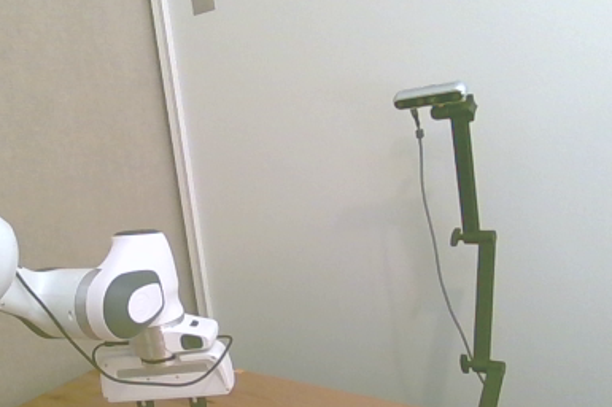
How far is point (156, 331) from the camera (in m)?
0.868
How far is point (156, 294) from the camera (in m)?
0.819
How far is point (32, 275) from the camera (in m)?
0.807
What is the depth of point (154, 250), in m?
0.846
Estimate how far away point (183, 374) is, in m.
0.908
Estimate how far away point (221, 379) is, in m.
0.899
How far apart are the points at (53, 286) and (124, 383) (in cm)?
19.8
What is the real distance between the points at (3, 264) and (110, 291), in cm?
17.8
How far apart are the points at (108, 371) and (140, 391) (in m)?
0.056
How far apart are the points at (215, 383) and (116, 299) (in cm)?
21.8
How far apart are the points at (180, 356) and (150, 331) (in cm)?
5.9
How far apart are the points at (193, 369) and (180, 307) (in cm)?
9.3
